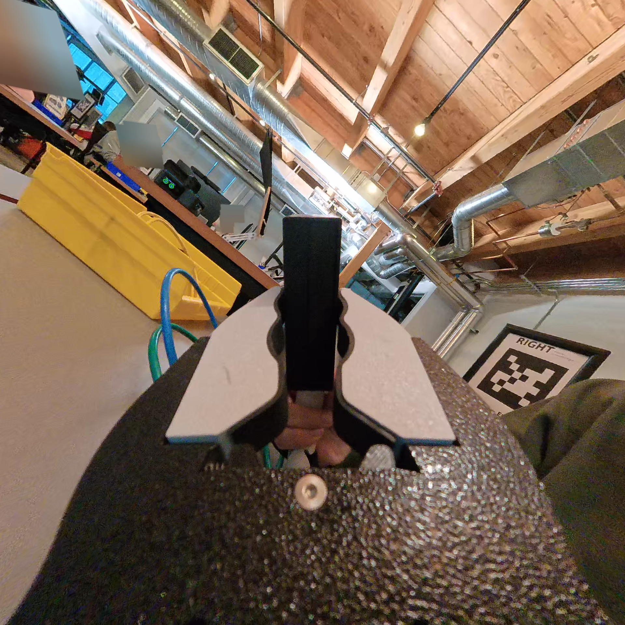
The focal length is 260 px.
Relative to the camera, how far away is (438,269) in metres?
3.69

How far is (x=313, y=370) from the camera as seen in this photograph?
0.421 feet

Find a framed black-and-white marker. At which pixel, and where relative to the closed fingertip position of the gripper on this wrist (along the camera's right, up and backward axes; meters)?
(527,372), offset (0.566, -0.167, -0.545)

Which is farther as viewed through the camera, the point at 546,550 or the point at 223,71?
the point at 223,71

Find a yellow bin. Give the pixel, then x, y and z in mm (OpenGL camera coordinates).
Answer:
[101,243], at (-297, 97, -370)

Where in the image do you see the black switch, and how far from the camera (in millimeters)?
[311,287], 114 millimeters

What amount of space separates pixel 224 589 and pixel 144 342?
0.33 meters

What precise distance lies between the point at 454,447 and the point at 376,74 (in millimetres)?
3470

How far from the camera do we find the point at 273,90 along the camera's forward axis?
11.149 ft

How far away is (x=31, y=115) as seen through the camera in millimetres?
1520

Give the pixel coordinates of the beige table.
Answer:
(50, 355)

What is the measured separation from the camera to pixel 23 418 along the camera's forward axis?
148 millimetres

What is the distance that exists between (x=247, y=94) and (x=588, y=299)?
184.25 inches

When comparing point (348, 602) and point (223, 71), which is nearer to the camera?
point (348, 602)

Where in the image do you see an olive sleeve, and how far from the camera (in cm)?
(575, 423), 29.9 cm

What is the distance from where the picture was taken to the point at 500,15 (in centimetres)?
193.7

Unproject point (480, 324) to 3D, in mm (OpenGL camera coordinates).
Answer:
(2449, -177, -3813)

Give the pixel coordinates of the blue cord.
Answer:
(167, 304)

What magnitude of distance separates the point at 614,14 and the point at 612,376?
2488 millimetres

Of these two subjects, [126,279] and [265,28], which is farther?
[265,28]

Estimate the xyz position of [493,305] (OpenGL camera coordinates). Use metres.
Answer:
(2.667, 0.103, -3.854)

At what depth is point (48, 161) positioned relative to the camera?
1.214ft

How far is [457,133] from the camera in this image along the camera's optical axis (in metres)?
2.94
